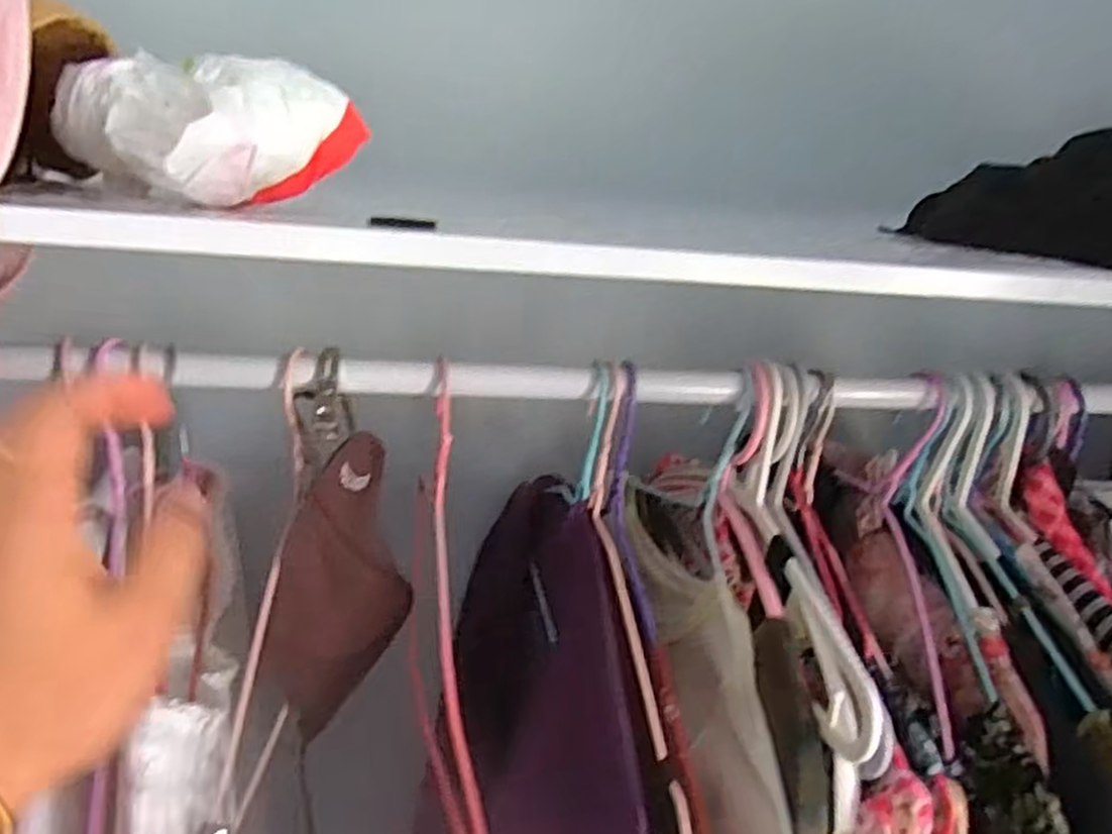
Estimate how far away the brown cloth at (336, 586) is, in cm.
49.3
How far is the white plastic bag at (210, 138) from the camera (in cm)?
38.2
